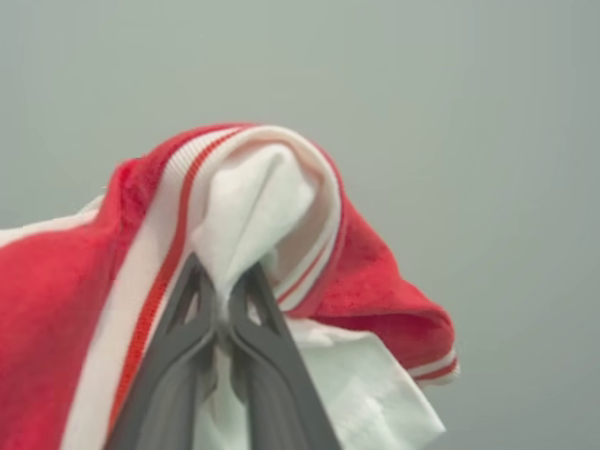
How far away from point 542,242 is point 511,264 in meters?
0.036

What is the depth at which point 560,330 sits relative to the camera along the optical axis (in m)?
0.553

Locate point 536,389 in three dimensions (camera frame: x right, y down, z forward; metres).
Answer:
(0.257, 0.182, 0.572)

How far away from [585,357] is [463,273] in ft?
0.494

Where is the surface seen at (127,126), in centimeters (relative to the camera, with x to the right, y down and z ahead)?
(-22.1, -12.8, 57.6)

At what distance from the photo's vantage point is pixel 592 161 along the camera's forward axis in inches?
19.98

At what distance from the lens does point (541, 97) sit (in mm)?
499

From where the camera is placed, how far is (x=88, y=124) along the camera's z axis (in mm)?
584

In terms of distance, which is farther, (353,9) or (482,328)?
(482,328)

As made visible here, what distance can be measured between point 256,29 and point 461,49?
0.690ft

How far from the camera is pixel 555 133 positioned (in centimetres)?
50.6

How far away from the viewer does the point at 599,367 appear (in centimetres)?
55.5

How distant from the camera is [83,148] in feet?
1.952

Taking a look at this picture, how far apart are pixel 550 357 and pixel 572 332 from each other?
3.5 centimetres

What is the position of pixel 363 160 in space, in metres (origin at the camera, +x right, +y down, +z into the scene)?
(0.068, -0.071, 0.541)

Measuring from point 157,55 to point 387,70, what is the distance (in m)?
0.265

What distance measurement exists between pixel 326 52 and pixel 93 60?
29.2cm

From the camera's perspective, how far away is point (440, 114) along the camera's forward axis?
1.696ft

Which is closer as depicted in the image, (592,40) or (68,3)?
(592,40)

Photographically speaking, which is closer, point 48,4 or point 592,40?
point 592,40

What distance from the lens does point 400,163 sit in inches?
21.09
